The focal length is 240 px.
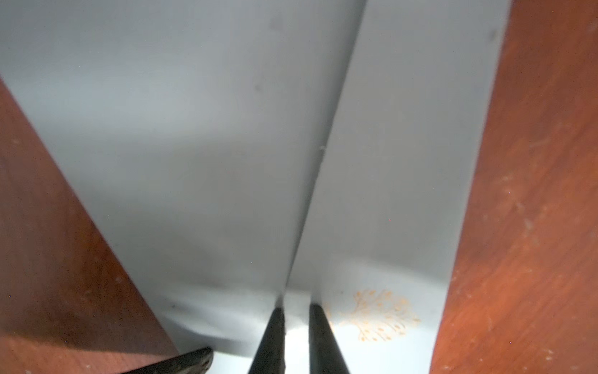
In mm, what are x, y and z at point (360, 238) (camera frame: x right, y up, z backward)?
(18, -14, -73)

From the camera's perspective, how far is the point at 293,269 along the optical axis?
81 mm

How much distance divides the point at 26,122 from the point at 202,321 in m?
0.082

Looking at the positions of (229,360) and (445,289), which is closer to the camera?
(445,289)

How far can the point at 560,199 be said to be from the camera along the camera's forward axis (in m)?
0.067

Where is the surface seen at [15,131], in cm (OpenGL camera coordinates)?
(-7.4, 1.4, -6.2)

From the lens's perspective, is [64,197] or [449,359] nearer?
[64,197]

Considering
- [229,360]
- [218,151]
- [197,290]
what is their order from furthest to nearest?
[229,360], [197,290], [218,151]

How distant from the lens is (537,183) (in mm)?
65

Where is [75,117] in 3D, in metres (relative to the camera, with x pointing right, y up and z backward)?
(-0.057, 0.017, -0.060)

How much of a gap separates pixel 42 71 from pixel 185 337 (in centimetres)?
10.0

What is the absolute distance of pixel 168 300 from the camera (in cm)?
9.2

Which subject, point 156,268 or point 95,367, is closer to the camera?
point 156,268

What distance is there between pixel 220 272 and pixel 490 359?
0.118 metres

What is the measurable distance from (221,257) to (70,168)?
4.8 cm

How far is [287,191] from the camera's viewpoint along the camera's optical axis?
0.222ft

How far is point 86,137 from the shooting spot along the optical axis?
6.3 cm

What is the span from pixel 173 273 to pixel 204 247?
18 mm

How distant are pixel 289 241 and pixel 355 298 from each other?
3.3 cm

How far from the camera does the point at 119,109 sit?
60 millimetres

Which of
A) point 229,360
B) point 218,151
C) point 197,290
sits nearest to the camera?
point 218,151

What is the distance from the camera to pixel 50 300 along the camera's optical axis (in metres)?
0.094

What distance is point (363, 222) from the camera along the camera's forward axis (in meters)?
0.071
